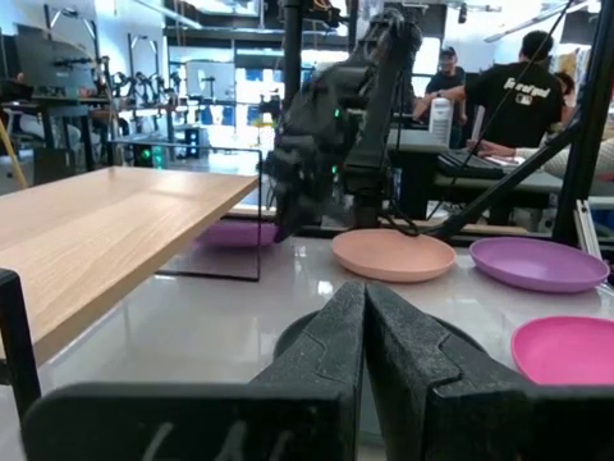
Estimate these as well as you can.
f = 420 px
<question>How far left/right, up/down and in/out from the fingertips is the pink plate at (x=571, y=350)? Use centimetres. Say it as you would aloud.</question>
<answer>twenty-four centimetres to the right, then twenty centimetres down, then twenty-seven centimetres forward</answer>
